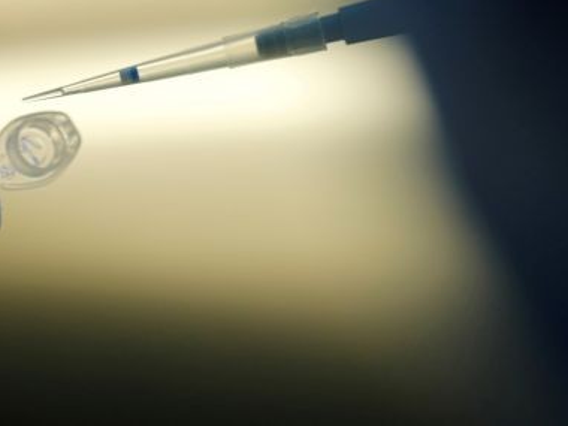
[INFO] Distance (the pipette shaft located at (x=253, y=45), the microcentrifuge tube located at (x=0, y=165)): 5 centimetres
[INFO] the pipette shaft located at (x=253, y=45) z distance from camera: 25 centimetres
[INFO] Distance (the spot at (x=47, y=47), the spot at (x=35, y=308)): 5 centimetres
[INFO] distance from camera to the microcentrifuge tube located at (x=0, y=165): 24 centimetres
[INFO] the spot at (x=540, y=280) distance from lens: 25 centimetres
